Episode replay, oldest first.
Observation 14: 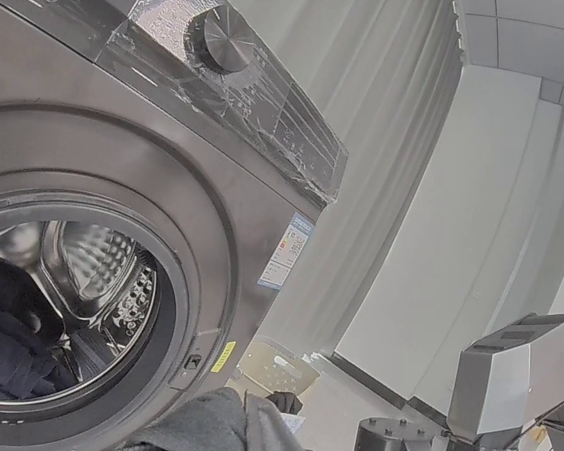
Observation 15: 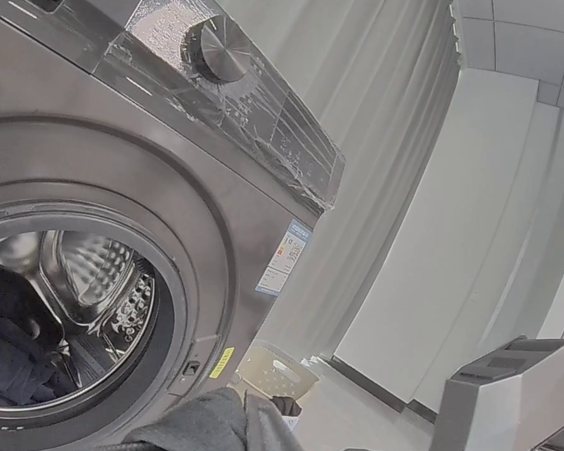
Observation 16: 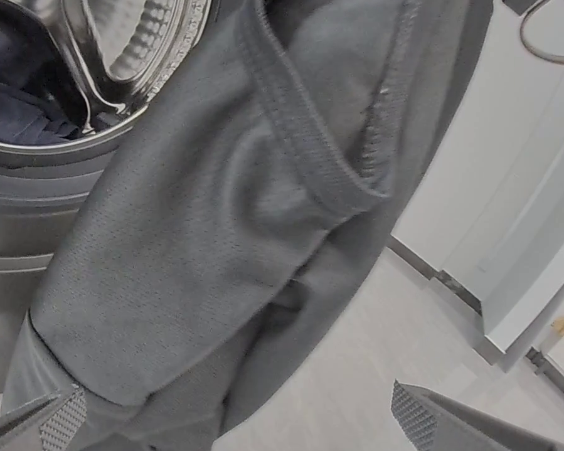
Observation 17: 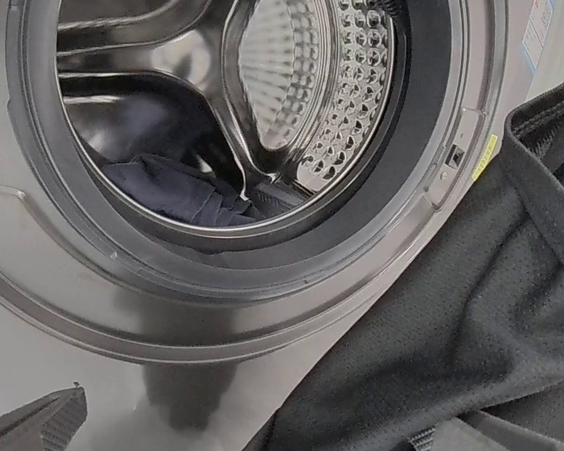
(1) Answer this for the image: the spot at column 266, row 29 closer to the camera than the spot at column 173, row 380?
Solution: Nope.
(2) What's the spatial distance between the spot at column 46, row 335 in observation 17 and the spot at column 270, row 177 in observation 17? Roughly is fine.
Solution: About 0.4 m apart.
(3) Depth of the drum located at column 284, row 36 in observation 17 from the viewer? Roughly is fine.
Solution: I'd estimate 0.5 m.
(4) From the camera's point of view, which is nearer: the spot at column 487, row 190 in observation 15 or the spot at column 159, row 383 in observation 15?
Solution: Should be the spot at column 159, row 383 in observation 15.
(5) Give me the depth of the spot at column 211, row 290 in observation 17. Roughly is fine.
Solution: 0.2 m or so.
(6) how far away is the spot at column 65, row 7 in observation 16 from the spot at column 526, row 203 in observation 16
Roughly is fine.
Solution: Looks like 2.7 m.
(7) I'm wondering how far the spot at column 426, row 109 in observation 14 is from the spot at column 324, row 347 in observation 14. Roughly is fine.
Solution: Roughly 1.9 m.
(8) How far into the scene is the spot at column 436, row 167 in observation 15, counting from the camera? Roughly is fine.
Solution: About 2.5 m from the camera.
